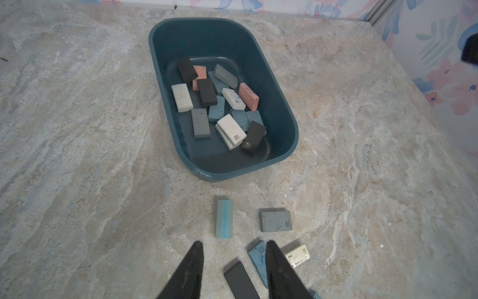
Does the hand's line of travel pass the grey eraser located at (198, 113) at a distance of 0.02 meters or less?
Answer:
no
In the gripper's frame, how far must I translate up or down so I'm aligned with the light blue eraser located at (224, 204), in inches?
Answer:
2.8 inches down
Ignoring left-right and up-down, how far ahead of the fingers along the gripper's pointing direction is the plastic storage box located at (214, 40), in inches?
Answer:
11.4 inches
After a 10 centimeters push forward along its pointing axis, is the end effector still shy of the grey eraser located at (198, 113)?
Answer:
yes
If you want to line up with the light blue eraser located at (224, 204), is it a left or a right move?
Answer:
left
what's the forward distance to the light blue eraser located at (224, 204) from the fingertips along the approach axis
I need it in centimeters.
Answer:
10.7 centimeters
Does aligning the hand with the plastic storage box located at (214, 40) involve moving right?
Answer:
no
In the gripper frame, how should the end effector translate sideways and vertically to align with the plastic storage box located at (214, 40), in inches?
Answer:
1.5 inches to the left, 4.7 inches up
